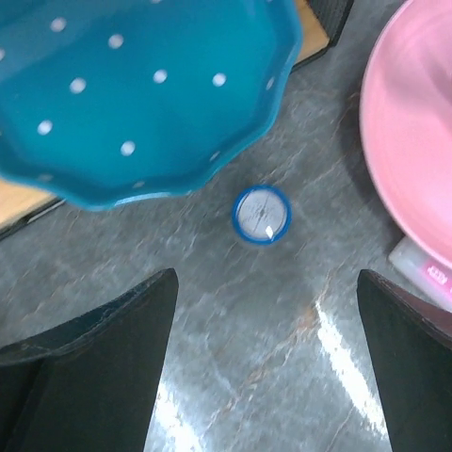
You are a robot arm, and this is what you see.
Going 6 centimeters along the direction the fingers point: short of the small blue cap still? no
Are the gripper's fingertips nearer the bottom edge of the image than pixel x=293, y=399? no
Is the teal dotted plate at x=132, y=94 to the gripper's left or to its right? left
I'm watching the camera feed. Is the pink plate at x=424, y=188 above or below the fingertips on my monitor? above
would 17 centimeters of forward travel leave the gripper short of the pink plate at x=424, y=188 no
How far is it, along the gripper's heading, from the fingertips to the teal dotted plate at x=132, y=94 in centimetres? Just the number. 10.9
